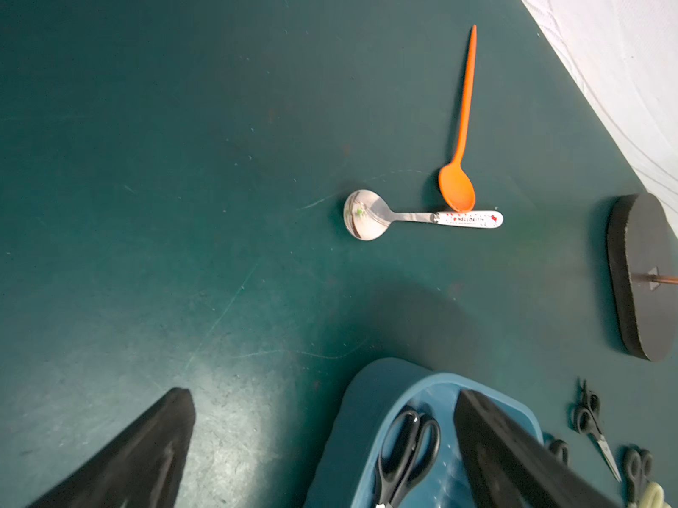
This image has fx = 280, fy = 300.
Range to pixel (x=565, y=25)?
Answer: 32.5 cm.
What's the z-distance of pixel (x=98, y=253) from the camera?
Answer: 15.6 cm.
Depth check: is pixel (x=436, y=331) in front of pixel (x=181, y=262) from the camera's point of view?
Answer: Nope.
